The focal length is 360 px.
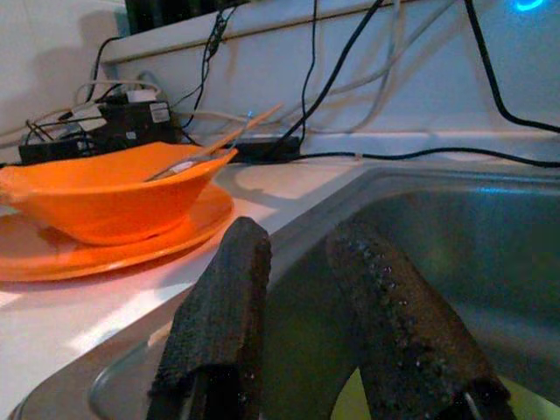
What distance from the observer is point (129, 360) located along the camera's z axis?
161mm

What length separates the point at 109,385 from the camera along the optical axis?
0.147 meters

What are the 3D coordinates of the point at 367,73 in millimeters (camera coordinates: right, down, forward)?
(115, -176, 469)

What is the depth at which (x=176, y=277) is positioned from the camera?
0.235 metres

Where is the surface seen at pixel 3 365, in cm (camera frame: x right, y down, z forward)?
(-13.2, 7.6, 16.9)

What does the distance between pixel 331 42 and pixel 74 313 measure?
43.8cm

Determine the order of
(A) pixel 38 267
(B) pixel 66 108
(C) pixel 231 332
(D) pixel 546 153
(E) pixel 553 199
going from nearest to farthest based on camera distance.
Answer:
1. (C) pixel 231 332
2. (A) pixel 38 267
3. (E) pixel 553 199
4. (D) pixel 546 153
5. (B) pixel 66 108

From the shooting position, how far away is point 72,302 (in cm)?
21.7

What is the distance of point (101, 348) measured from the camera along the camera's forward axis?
0.552 ft

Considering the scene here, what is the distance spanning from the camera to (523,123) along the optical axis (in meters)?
0.351

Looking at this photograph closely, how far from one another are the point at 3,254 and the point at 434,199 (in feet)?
1.305

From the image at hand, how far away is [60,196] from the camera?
0.221 m

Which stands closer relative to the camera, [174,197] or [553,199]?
[174,197]

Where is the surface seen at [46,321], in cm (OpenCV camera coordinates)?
(-13.2, 6.6, 19.9)

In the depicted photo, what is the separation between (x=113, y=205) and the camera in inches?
9.31

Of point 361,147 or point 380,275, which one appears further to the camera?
point 361,147

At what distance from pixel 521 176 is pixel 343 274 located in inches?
14.31

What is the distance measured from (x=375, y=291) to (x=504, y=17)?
1.391 feet

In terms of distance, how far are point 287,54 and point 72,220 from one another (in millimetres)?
396

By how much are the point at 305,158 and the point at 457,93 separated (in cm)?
21.8

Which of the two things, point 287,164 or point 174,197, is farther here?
point 287,164

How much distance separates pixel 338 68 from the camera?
42.5 cm

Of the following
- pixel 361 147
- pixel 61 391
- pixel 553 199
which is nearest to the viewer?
pixel 61 391
